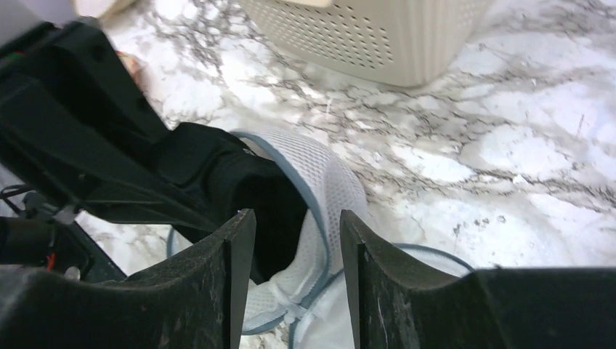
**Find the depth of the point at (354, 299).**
105 mm

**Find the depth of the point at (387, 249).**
95 mm

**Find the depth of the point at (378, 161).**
312 mm

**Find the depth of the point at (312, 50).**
320 mm

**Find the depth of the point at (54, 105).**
140 mm

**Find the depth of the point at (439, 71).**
293 mm

